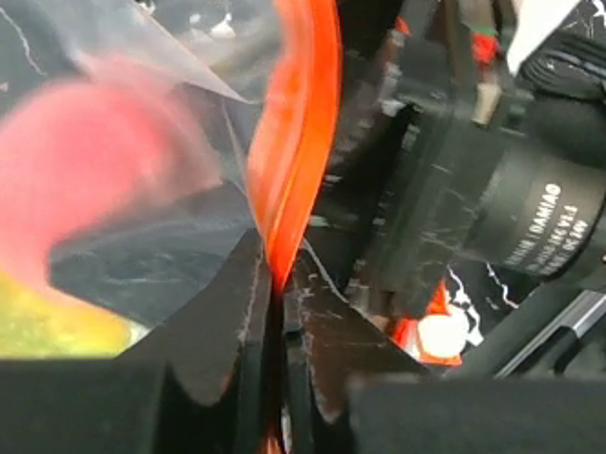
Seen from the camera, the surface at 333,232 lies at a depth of 17 cm.
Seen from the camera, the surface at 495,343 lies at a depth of 49 cm.
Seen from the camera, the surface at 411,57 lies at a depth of 15 cm.
